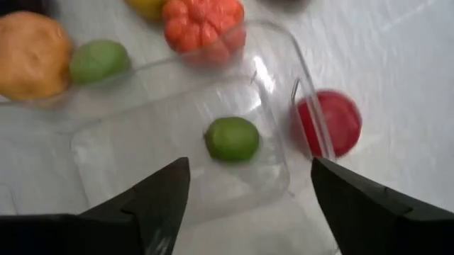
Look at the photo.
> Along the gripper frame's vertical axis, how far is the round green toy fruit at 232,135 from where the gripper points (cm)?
Move the gripper 2.4 cm down.
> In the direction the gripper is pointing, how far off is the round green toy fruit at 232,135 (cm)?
Around 10.0 cm to go.
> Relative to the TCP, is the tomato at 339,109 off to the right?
Yep.
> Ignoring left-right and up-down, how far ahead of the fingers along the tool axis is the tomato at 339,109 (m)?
About 0.099 m.
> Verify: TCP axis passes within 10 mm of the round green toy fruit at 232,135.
Nope.
